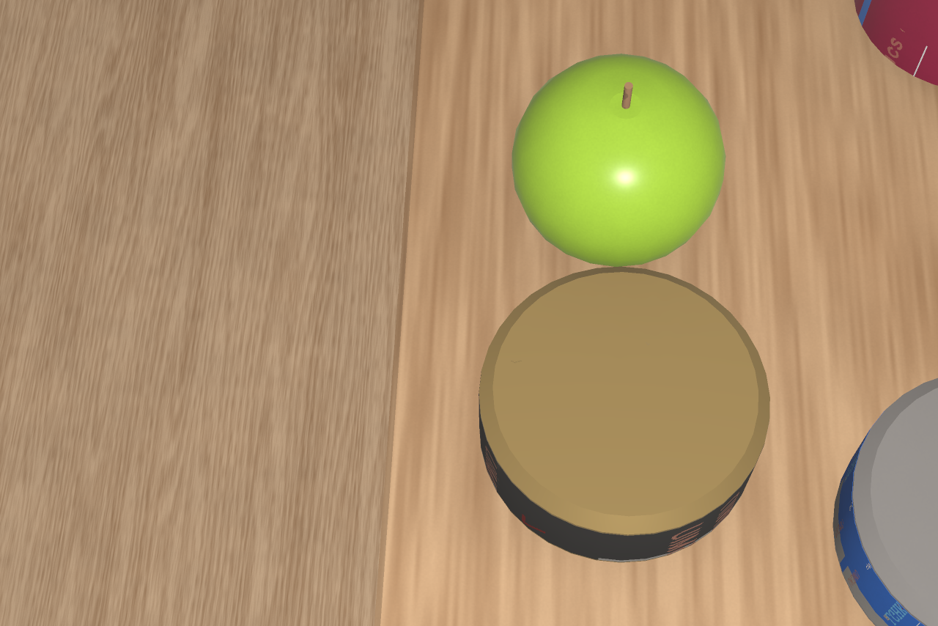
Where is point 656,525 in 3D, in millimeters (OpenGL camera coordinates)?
(52, -59, -409)

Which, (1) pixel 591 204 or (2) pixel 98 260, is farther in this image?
(2) pixel 98 260

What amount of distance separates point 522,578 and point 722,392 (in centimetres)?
8.1

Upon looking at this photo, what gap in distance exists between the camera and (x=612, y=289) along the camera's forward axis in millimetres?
439

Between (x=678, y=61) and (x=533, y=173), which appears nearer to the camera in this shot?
(x=533, y=173)

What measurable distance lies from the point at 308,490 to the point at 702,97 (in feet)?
2.853

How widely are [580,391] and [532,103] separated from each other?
9.4 cm

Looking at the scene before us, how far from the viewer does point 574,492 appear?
411 millimetres

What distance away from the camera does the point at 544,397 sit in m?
0.424

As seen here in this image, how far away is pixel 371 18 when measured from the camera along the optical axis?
1.489 m

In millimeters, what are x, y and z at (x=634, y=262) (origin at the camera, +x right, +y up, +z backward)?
(52, 16, -458)

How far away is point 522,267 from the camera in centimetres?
48.3

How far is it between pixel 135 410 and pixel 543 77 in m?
0.865

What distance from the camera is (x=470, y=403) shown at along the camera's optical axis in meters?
0.461

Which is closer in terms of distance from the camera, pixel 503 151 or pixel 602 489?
pixel 602 489

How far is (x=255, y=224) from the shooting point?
138.4 centimetres

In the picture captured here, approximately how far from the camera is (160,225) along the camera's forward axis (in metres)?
1.385
